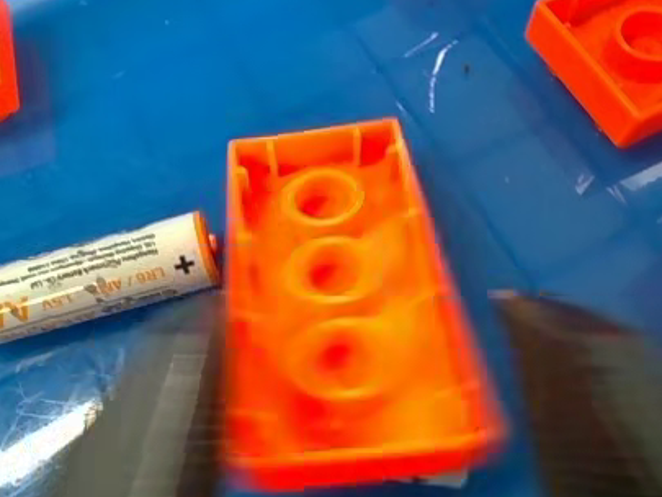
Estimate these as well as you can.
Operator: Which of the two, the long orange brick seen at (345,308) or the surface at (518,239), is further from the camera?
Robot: the surface at (518,239)
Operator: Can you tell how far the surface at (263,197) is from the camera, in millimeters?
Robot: ~126 millimeters
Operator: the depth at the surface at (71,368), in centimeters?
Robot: ~12.8 centimeters
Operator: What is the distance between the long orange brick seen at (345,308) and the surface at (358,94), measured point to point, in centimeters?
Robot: ~6.9 centimeters
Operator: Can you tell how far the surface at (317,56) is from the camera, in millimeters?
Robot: ~158 millimeters
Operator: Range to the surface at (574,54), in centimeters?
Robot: ~14.0 centimeters
